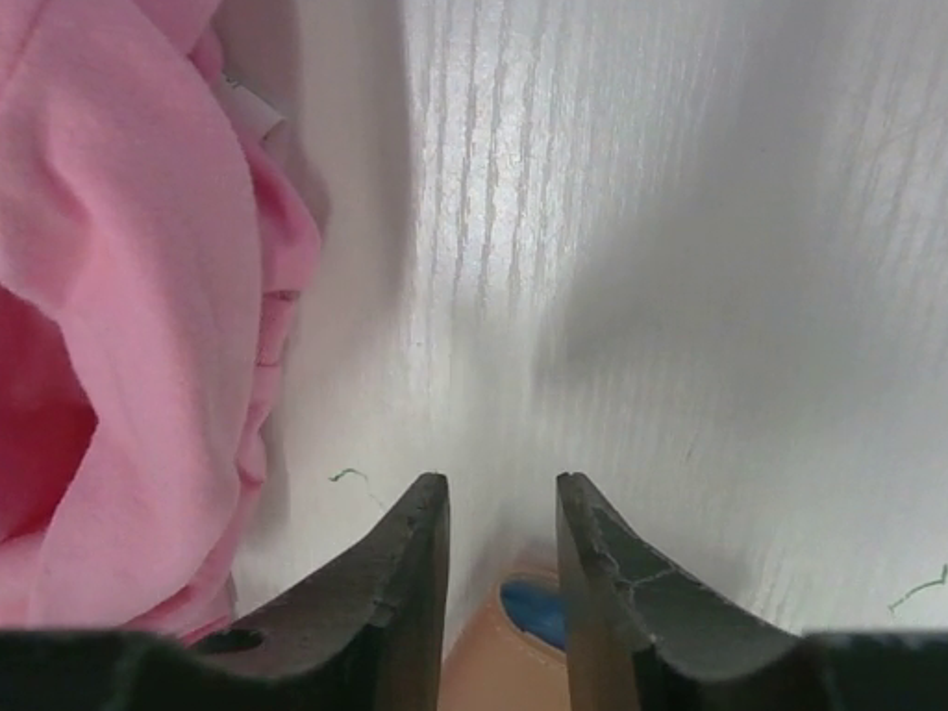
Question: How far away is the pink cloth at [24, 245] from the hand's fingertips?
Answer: Around 3.4 inches to the pink cloth at [24, 245].

